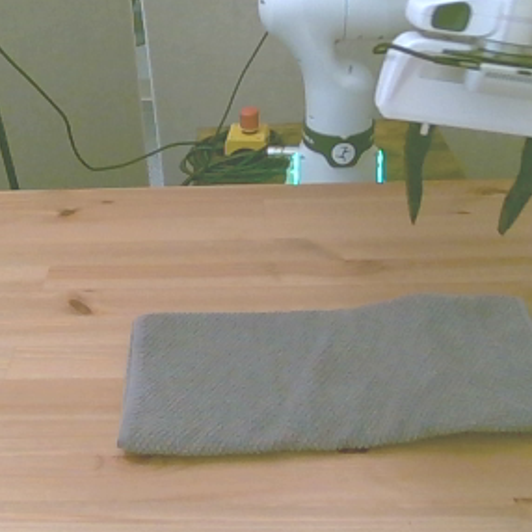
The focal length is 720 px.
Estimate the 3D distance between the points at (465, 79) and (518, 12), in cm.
7.1
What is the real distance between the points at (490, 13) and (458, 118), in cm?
9.4
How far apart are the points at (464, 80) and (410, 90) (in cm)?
4.6
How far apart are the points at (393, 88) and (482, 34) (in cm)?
8.3
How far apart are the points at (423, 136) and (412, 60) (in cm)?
7.3
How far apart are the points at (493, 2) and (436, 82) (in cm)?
7.9
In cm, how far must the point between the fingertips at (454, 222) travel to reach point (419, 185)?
5.8
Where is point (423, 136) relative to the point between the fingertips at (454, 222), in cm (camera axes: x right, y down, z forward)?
-4.2, -7.6, -4.3
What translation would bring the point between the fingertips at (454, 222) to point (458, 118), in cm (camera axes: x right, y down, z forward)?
-1.5, -9.0, -5.9
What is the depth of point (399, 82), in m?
0.63
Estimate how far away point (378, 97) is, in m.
0.64
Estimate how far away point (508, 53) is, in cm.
60.0
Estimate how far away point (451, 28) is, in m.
0.59
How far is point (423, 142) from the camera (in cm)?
65.6
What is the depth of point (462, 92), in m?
0.63
